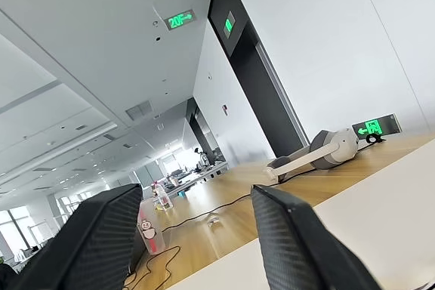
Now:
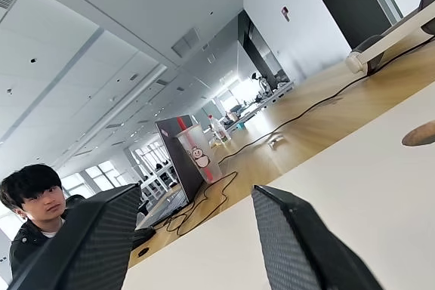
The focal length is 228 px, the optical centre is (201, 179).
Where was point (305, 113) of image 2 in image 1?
[236, 202]
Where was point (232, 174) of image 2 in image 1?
[175, 249]
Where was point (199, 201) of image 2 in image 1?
[143, 274]
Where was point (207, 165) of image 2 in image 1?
[153, 237]
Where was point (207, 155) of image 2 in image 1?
[154, 227]
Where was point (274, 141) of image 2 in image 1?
[212, 222]
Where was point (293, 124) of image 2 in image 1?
[227, 210]
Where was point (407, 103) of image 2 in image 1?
hidden
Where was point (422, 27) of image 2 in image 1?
[310, 163]
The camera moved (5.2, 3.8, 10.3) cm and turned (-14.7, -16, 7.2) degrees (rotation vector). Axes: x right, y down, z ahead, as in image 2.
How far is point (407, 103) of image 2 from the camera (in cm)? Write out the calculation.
Match in image 1: hidden, so can't triangulate
Depth by eye ≈ 30.4 cm
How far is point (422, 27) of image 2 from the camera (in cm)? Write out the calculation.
Match in image 1: (310, 163)
Lens distortion: too large to triangulate
Depth by eye ≈ 44.5 cm
